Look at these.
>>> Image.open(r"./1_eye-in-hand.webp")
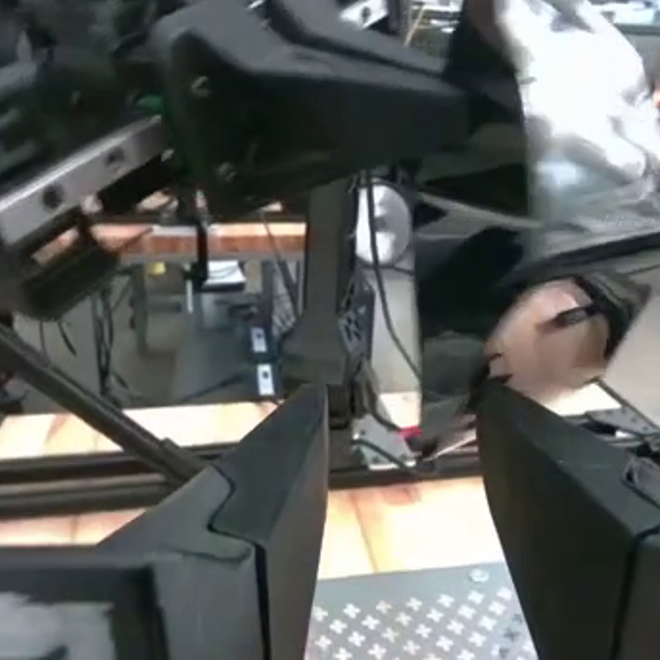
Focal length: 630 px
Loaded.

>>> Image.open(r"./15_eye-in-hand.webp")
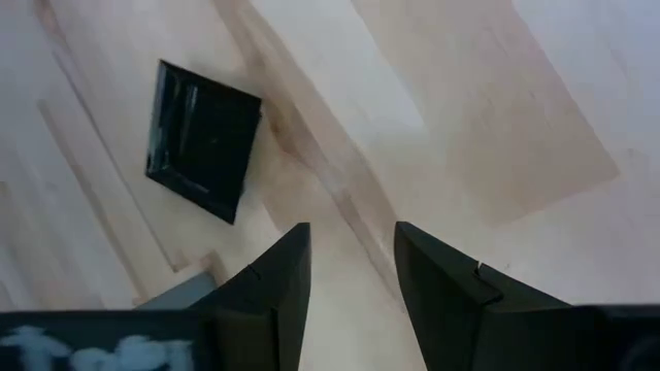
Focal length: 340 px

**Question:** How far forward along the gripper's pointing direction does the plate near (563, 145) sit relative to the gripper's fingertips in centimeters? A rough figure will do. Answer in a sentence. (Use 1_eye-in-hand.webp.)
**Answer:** Projected onto the approach axis, the distance from the fingertips to the plate near (563, 145) comes to 5 centimetres.

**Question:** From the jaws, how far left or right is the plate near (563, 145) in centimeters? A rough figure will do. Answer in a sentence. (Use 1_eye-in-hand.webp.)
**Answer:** Lining my fingers up with the plate near (563, 145) takes a sideways move of 3 centimetres to the right.

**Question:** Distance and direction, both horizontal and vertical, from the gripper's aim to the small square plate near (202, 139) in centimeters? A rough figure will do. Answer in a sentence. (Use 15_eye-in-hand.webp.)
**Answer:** In the plane at right angles to the fingers, the tool must move to align with the small square plate near (202, 139) by 8 centimetres to the left and 2 centimetres up.

